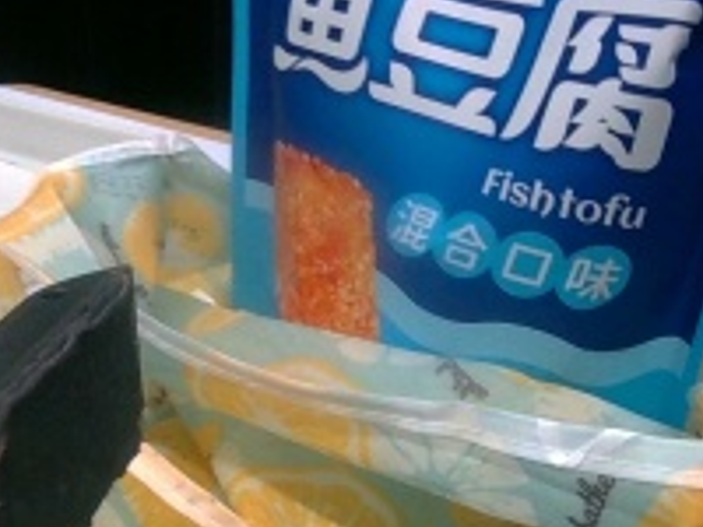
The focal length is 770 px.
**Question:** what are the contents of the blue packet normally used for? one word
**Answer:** eating

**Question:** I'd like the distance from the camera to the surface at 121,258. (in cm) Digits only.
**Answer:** 22

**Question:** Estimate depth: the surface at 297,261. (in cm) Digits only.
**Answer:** 23

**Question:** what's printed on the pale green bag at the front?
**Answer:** yellow citrus slices

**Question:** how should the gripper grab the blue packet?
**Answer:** gently, by its upper edge

